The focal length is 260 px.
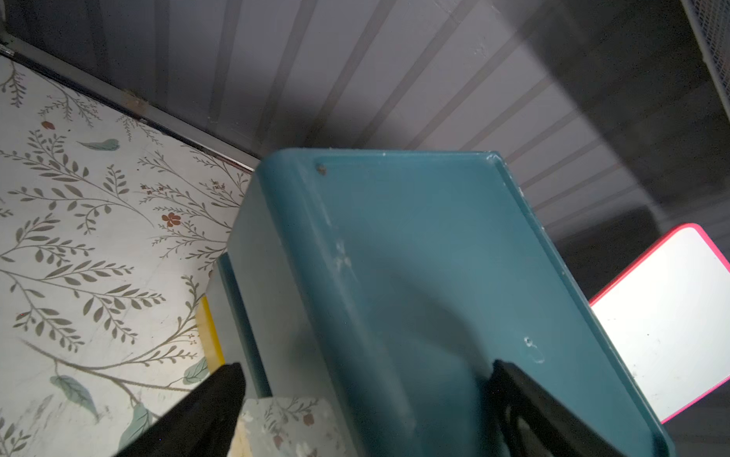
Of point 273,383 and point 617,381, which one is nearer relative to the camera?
point 273,383

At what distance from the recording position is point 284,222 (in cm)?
7.7

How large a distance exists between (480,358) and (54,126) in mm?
377

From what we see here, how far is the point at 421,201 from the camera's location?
0.120m

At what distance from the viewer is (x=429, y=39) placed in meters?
0.243

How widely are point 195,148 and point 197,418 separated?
30.8cm

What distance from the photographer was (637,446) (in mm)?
134

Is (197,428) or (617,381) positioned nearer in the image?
(197,428)

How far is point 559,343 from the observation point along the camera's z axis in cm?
13.5

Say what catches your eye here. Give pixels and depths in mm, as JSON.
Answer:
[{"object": "teal cabinet", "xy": [414, 246], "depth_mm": 101}]

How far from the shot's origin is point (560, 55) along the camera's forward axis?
24.5 centimetres

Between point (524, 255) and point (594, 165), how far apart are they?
28.0 centimetres

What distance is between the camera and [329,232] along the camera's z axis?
0.079 metres

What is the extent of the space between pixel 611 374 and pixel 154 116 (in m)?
0.463

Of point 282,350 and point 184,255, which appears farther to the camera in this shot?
point 184,255

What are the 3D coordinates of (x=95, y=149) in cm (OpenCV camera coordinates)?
(-25.6, -7.0, 24.5)

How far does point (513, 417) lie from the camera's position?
0.082 metres

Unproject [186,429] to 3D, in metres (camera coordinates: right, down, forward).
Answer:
(-0.046, 0.048, 0.067)
